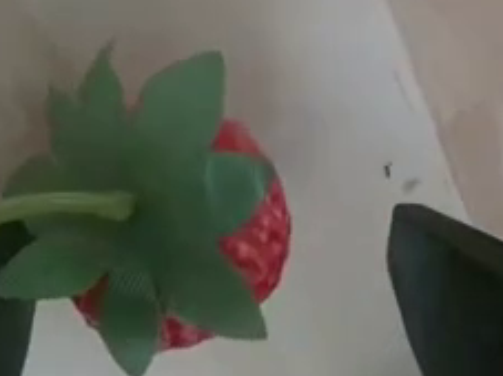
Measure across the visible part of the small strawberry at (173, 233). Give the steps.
Actual size ≈ 3.6 cm
Opposite edges: (51, 125), (260, 310)
Apparent size = √((260 - 51)² + (310 - 125)²) = 279 px
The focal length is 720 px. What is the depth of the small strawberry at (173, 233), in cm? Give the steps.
Depth = focal length · actual size / apparent size = 720 · 3.6 / 279 = 9.3 cm
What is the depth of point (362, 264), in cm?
13.2
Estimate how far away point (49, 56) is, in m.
0.098
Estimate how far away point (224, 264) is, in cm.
8.6
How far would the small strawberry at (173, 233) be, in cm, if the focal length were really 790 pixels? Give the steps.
Depth = focal length · actual size / apparent size = 790 · 3.6 / 279 = 10.2 cm
